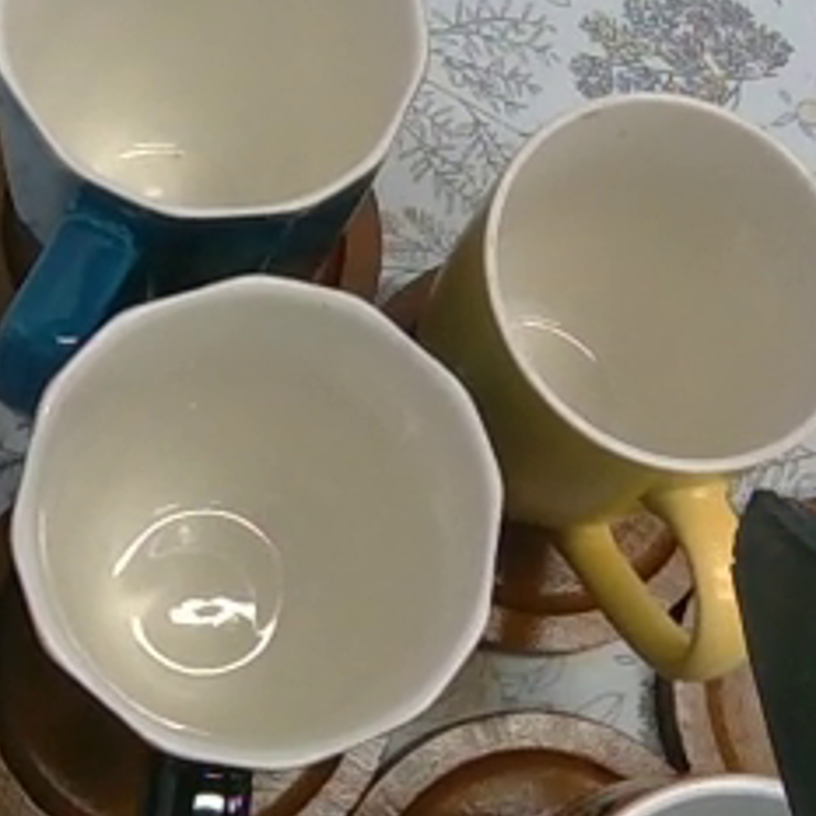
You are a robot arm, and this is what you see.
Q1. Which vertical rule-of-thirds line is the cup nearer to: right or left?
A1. Right

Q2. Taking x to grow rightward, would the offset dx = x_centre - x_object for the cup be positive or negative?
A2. Negative

